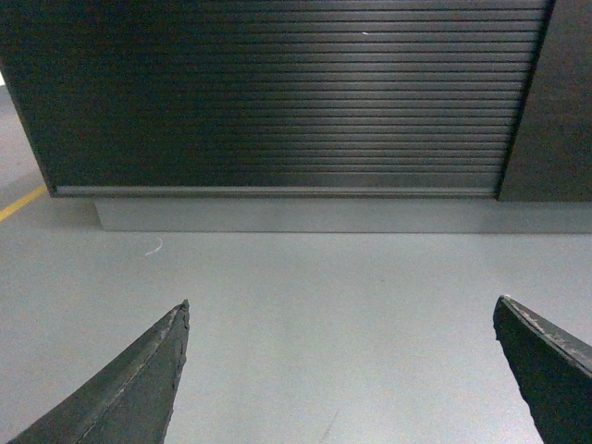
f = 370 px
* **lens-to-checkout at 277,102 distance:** 94.9cm
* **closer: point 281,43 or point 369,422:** point 369,422
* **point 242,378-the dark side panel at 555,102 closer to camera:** point 242,378
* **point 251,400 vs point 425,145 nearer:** point 251,400
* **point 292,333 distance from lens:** 85.0cm
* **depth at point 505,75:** 89.1cm
